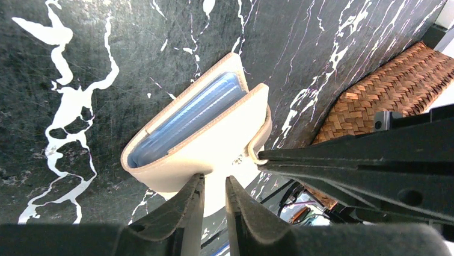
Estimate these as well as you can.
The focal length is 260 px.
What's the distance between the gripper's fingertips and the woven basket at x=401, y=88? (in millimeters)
306 millimeters
